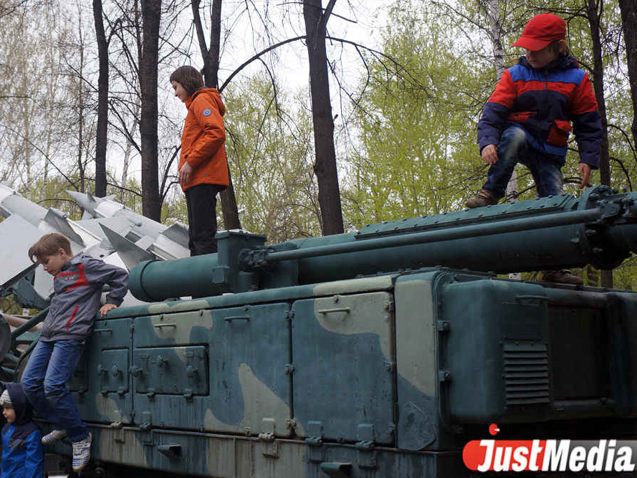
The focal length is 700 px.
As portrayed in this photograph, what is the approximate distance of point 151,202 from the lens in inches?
480

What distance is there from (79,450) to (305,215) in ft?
77.1

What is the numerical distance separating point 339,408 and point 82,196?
36.5 feet

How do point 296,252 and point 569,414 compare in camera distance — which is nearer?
point 569,414

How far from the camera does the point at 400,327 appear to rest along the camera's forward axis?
3.37 m

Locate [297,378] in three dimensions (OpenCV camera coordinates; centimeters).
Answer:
(-11, 77, 386)

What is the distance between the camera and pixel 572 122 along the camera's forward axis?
4.91 meters

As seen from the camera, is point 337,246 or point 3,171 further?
point 3,171

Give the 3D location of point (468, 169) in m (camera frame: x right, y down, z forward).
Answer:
(3.76, -1.74, 17.54)

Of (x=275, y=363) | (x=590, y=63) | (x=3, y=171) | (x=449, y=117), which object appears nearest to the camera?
(x=275, y=363)

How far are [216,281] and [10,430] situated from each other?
7.75ft

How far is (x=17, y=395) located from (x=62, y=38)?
18277 mm

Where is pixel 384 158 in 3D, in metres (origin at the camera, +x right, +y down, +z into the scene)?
(1.95, -2.39, 20.65)

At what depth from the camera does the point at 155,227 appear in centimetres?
1001

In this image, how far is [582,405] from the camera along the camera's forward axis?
364 centimetres

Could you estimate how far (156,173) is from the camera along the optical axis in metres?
12.2

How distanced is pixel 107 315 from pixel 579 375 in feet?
11.3

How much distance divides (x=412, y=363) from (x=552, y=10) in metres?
9.38

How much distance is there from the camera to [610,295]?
396 cm

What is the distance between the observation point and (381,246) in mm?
3915

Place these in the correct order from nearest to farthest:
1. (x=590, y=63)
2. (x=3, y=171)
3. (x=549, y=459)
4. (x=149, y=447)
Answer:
(x=549, y=459) → (x=149, y=447) → (x=590, y=63) → (x=3, y=171)

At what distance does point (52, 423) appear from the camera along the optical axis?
18.6 feet

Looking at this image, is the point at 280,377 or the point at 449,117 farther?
the point at 449,117
